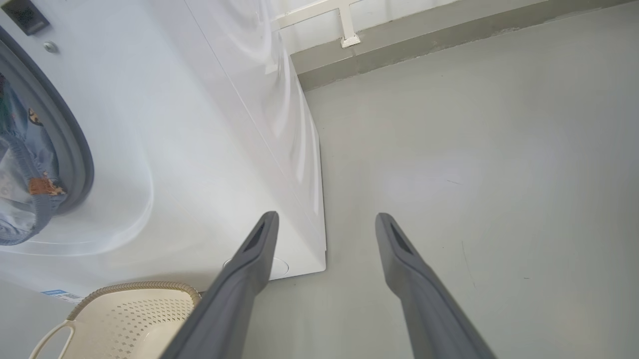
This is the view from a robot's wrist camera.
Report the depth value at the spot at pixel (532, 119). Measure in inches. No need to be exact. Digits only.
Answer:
21
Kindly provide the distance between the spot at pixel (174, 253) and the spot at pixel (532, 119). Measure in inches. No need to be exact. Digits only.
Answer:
29
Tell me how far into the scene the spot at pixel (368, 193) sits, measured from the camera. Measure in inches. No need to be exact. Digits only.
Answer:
21
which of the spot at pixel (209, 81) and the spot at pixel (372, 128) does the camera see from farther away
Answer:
spot at pixel (372, 128)
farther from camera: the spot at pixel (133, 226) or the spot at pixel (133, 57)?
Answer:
spot at pixel (133, 226)
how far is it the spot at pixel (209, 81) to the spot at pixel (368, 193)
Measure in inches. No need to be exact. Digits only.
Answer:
16
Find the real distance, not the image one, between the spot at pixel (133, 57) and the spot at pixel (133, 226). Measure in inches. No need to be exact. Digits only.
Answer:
9
